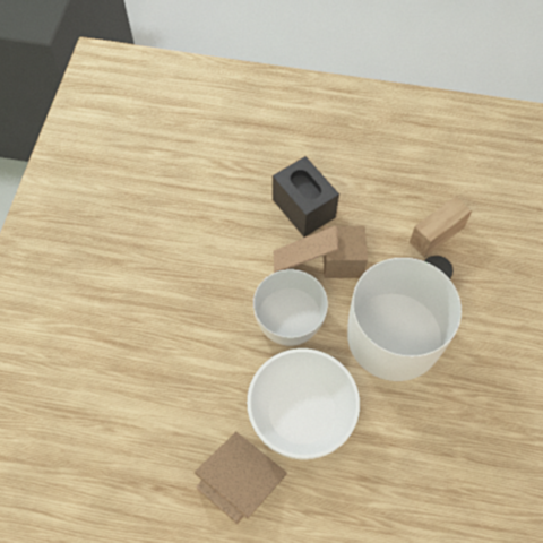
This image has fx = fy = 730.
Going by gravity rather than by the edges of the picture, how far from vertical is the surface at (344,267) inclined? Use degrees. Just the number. 0
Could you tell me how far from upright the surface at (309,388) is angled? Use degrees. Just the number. 90
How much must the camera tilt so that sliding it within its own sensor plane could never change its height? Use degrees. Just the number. 27
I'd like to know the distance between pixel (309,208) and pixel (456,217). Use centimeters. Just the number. 23.9
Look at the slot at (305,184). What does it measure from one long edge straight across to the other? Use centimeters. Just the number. 3.4
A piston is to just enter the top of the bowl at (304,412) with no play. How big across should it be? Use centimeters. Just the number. 15.2
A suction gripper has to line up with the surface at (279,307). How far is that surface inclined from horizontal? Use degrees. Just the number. 0
